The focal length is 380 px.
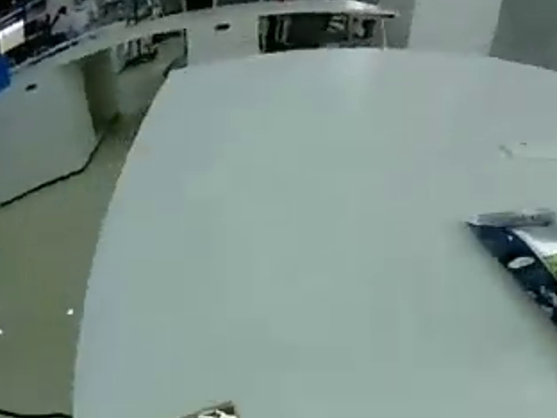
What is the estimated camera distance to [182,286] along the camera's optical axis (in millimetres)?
263

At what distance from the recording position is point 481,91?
0.600 metres

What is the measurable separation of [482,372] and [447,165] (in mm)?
244

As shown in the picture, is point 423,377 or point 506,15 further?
point 506,15

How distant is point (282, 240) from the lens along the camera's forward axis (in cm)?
28.7

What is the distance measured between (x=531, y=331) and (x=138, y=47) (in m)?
5.439

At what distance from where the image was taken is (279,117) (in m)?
0.496

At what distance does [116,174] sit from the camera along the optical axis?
209.0 centimetres

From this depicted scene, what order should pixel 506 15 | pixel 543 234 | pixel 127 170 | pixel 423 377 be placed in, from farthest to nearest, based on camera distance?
pixel 506 15 → pixel 127 170 → pixel 543 234 → pixel 423 377

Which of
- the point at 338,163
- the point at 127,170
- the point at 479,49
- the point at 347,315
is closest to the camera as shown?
the point at 347,315

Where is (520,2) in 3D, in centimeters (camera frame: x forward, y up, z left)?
(247.5, 198.4, -181.5)

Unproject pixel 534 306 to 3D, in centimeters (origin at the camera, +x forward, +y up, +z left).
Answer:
(20.5, -6.0, -17.1)

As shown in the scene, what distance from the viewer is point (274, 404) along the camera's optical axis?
0.180m

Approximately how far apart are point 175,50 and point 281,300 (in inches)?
212.42

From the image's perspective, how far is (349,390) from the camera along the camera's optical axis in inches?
7.10

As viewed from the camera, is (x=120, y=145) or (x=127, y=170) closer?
(x=127, y=170)

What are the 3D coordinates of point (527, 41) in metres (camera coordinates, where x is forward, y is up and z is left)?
(2.522, 1.599, -1.903)

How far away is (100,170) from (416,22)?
2.189 meters

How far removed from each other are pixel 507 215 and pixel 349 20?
3.130 meters

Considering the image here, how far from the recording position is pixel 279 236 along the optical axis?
29.2cm

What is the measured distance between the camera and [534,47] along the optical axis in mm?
2456

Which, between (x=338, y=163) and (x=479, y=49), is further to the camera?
(x=479, y=49)

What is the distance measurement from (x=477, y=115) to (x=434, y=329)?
1.348 ft
